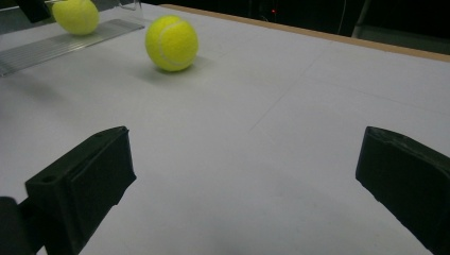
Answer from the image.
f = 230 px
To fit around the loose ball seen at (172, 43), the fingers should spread 6 cm.
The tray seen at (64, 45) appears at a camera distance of 37 cm.
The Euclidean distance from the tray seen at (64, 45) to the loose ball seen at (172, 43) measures 23 cm.
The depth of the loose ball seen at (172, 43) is 26 cm.
